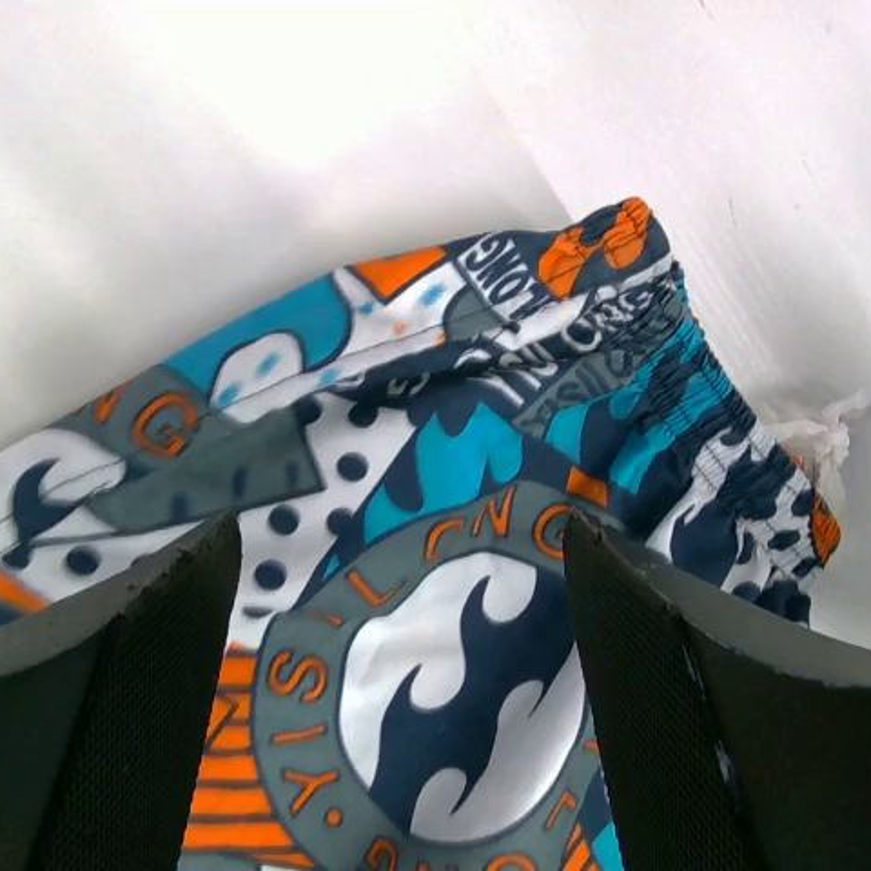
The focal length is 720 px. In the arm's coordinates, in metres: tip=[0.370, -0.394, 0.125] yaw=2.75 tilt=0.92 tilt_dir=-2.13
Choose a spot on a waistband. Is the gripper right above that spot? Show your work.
Waistband: pixel (675, 391)
Spot straight below the gripper: (341, 506)
Offset right in the image ≈ 0.113 m
Offset up in the image ≈ 0.038 m
Image right, in the arm's axes = (cos(yaw), sin(yaw)) = (cos(2.75), sin(2.75)) = (-0.924, 0.382)
Image up, in the arm's axes = (-sin(yaw), cos(yaw)) = (-0.382, -0.924)
Move = offset right × image right + offset up × image up = 0.113 × (-0.924, 0.382) + 0.038 × (-0.382, -0.924) = (-0.119, 0.008) m
Target = tip + move = (0.370, -0.394) + (-0.119, 0.008) = (0.251, -0.386) m
Length of the move = √((-0.119)² + 0.008²) = 0.119 m
Lined up (within 0.02 m)? 0.119 ≥ 0.02, so no
